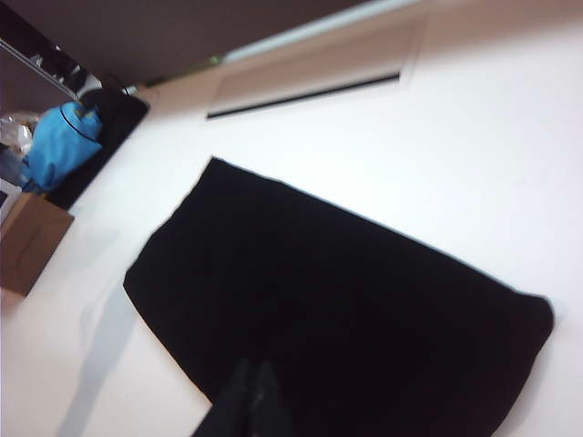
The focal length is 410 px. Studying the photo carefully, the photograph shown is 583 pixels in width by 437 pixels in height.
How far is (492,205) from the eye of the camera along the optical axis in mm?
357

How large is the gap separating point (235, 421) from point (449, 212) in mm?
336

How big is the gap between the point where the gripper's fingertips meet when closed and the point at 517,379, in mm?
251

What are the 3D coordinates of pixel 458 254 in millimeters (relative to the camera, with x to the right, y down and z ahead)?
(137, 32, 352)

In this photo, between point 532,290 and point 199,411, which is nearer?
point 532,290

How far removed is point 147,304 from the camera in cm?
53.7

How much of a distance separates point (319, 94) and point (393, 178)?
20.9 centimetres

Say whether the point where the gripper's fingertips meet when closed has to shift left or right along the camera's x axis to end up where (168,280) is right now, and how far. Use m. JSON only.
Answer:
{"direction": "left", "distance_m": 0.155}

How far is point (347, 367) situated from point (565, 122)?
278 millimetres

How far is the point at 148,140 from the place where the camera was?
0.829m

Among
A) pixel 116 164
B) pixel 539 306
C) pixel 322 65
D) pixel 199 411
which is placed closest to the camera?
pixel 539 306

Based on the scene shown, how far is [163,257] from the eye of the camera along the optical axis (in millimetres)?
571

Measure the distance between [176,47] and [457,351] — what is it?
0.708 metres

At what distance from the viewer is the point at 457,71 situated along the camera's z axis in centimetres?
45.2

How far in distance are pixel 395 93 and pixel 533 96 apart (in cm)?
15.2

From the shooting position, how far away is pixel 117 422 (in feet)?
1.581

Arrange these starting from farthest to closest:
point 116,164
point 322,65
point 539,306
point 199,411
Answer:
1. point 116,164
2. point 322,65
3. point 199,411
4. point 539,306

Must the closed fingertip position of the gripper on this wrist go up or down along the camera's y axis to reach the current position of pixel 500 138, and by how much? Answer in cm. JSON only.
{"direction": "up", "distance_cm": 10.9}

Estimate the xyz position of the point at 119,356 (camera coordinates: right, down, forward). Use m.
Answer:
(-0.229, 0.181, 0.540)

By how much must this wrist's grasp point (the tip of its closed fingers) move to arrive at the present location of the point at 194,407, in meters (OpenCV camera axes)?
(-0.097, 0.160, 0.335)

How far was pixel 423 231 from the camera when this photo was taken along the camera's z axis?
0.381 meters

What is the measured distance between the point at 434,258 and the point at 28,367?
651 millimetres

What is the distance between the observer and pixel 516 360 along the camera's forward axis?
0.282 meters

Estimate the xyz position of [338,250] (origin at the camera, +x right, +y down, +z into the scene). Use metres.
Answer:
(0.042, 0.034, 0.413)

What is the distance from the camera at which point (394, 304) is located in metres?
0.349

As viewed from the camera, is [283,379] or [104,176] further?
[104,176]

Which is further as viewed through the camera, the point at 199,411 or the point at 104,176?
the point at 104,176
